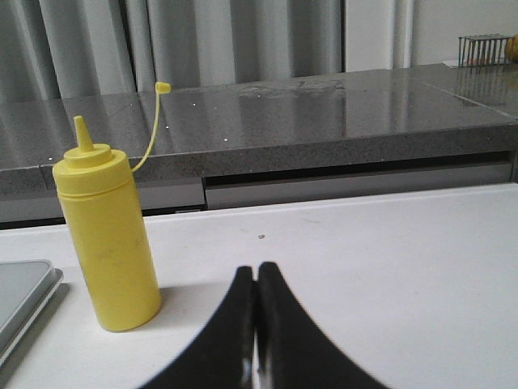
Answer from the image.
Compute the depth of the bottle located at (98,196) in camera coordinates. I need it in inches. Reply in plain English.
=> In camera coordinates, the bottle located at (98,196) has a depth of 13.0 inches.
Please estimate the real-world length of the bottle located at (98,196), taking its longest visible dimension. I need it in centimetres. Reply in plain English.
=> The estimated length of the bottle located at (98,196) is 20.3 centimetres.
